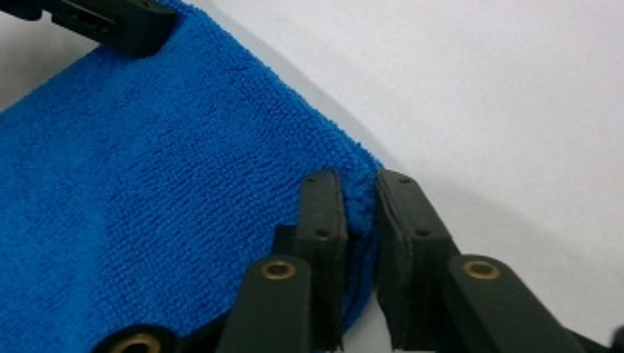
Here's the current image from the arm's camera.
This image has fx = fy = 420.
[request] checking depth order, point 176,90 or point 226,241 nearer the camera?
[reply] point 226,241
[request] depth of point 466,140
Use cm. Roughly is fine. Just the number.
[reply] 12
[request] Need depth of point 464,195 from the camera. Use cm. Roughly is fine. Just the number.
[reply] 11
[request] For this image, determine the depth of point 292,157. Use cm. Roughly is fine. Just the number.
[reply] 11
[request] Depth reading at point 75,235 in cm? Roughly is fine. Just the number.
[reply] 12
